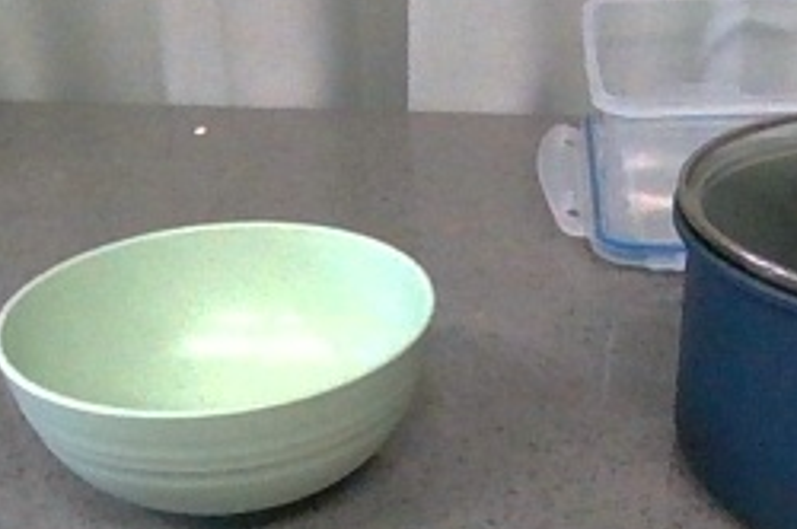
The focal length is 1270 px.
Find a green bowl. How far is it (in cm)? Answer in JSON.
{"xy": [208, 371], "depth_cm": 43.9}
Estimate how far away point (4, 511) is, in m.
0.390
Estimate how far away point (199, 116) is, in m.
0.735
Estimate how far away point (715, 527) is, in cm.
38.4
